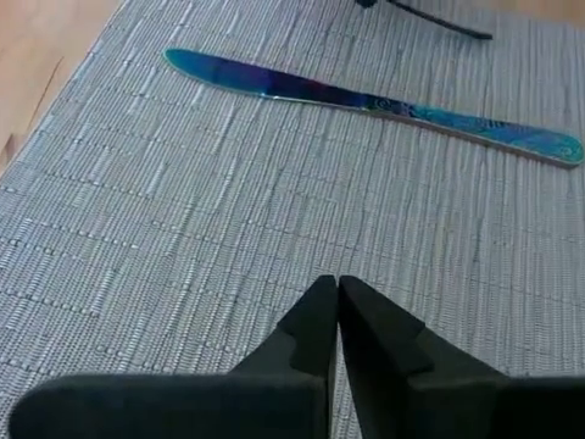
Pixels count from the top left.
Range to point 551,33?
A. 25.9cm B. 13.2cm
A

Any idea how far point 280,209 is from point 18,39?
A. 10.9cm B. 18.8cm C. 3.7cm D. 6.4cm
B

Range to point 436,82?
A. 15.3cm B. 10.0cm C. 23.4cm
C

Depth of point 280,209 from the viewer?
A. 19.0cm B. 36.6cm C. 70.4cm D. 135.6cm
A

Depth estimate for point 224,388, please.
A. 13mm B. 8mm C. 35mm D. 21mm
C

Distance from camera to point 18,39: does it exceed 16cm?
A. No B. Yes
B

